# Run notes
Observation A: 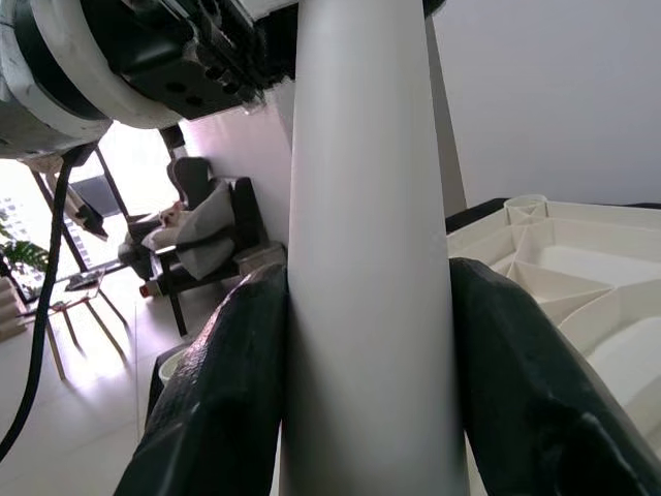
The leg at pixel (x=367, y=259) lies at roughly 8 centimetres from the camera.
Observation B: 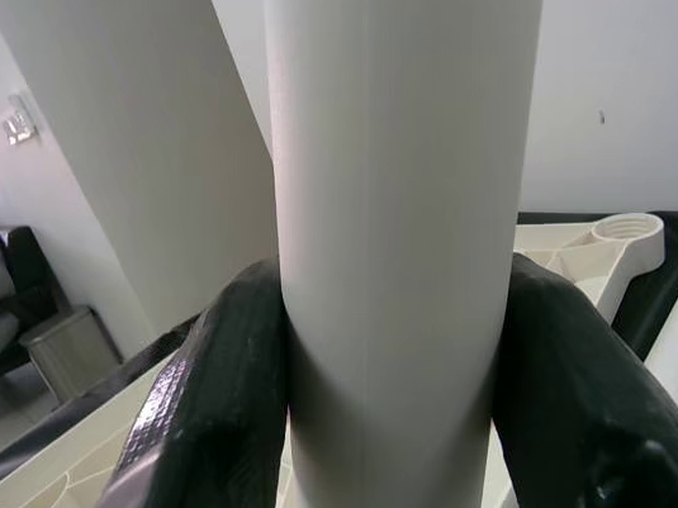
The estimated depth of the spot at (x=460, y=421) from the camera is 7 centimetres.
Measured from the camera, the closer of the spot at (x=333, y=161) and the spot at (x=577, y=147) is the spot at (x=333, y=161).
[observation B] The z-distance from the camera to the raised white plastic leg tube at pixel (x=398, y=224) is 6 centimetres.
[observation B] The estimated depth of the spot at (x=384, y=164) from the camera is 6 centimetres.
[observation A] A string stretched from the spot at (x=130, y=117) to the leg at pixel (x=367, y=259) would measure 11 centimetres.
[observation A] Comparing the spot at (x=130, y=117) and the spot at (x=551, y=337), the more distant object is the spot at (x=130, y=117).
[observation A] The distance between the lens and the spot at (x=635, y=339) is 27 centimetres.
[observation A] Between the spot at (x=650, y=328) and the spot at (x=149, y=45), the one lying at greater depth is the spot at (x=650, y=328).
